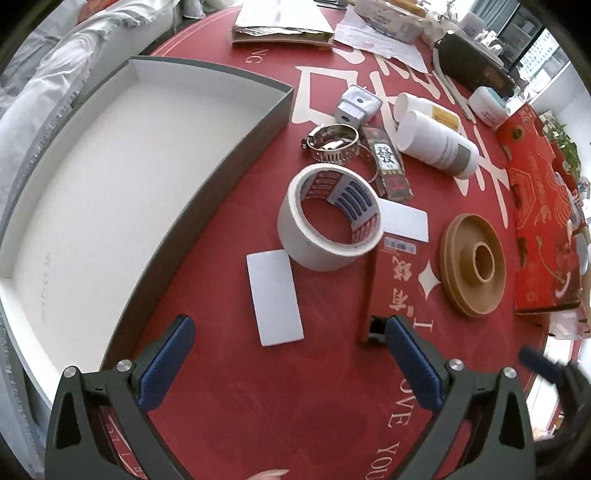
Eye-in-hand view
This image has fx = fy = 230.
1. Suppose someone mistakenly exchanged the positions of the tan spool seen at (473,259) and the white card seen at (274,297). Would the tan spool seen at (473,259) end up on the left or right of the white card seen at (274,297) from this camera's view?
left
2. Suppose the tan spool seen at (473,259) gets towed away from the white card seen at (274,297). Which side of the tan spool seen at (473,259) is at the back, right or left?
left
